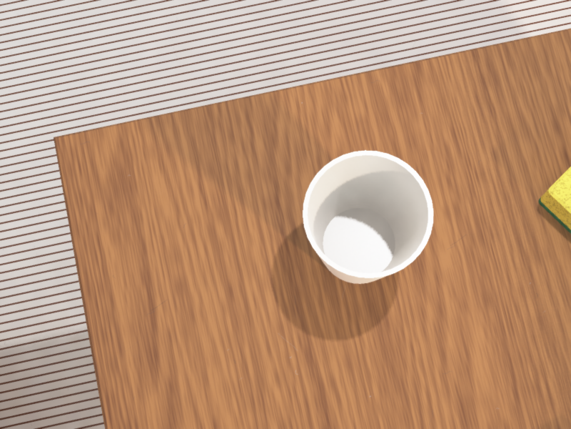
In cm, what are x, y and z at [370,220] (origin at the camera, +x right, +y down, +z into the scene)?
(6.5, 0.5, 81.6)

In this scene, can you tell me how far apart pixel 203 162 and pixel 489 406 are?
28.4cm

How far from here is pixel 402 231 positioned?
0.786 metres

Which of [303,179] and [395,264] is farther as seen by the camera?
[303,179]

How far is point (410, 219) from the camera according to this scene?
76.2cm

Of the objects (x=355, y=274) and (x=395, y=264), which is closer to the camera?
(x=355, y=274)

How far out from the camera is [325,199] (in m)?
0.763

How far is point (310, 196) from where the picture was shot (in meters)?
0.719

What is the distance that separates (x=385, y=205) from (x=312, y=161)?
0.239 feet

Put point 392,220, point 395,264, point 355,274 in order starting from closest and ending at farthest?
point 355,274 → point 395,264 → point 392,220

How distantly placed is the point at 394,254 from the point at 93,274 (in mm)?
229

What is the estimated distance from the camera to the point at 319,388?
2.601 feet

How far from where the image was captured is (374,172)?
749mm

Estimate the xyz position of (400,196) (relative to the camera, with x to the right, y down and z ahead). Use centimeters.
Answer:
(8.2, -1.3, 76.2)

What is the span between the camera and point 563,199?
0.785m

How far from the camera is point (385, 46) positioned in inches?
65.77

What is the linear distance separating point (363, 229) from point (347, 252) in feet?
0.072

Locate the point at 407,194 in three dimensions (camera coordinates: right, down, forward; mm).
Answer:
(86, -14, 747)

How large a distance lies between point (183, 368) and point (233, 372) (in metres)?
0.037

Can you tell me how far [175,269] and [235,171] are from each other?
0.089 m

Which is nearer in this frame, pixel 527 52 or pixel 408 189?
pixel 408 189

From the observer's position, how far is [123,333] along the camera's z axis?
0.803 m

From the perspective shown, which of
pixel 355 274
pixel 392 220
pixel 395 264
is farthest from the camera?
pixel 392 220
